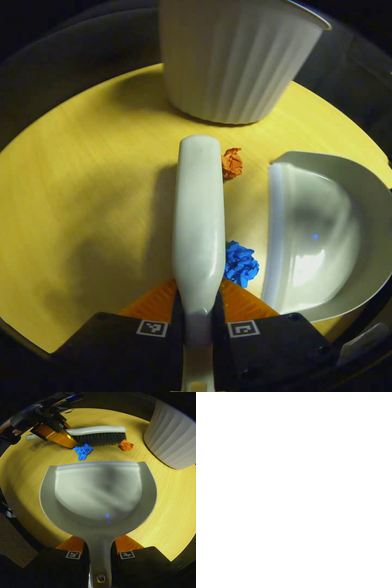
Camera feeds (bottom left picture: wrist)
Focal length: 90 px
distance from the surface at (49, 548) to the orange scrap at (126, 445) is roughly 277 mm
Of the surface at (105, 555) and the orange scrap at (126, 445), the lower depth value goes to the surface at (105, 555).
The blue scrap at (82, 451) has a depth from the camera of 202 mm.
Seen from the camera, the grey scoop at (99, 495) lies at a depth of 165 mm.
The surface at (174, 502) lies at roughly 168 mm from the camera.
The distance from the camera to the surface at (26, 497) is 190 mm.
